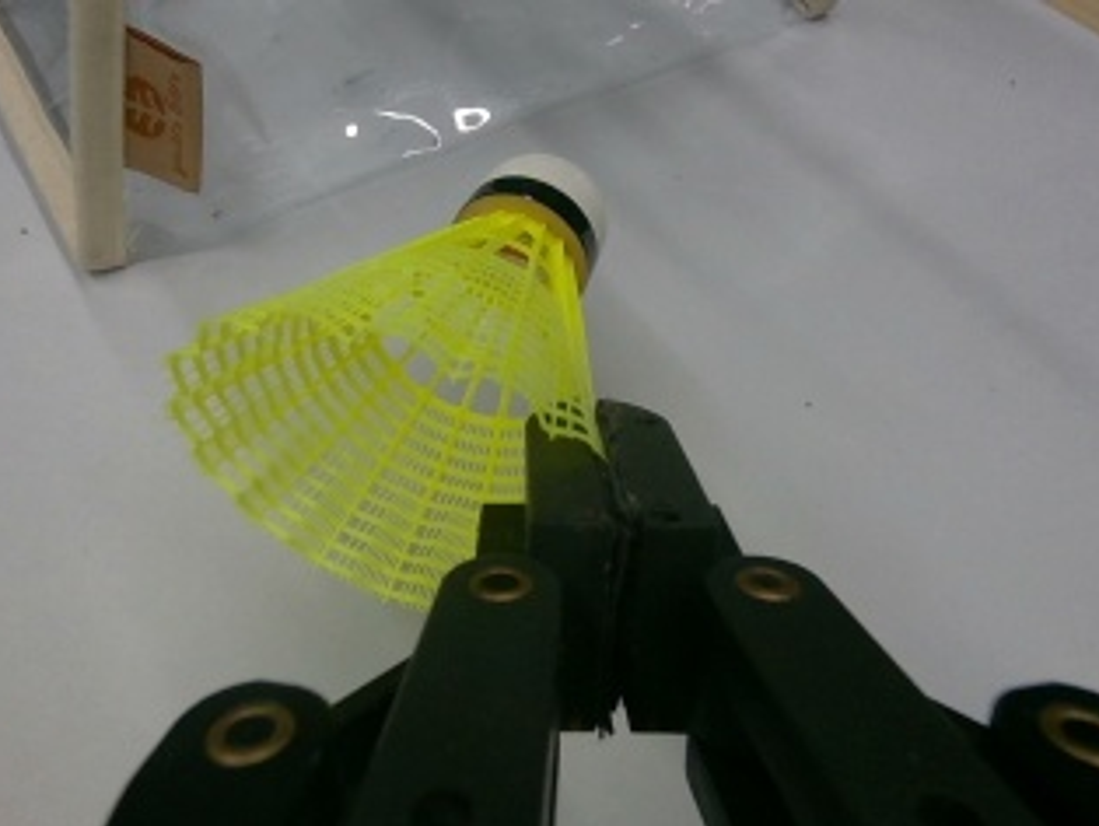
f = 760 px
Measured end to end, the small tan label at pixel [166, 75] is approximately 3cm.
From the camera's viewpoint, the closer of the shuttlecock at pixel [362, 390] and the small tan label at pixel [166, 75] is the shuttlecock.
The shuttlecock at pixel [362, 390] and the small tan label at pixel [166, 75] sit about 10cm from each other.
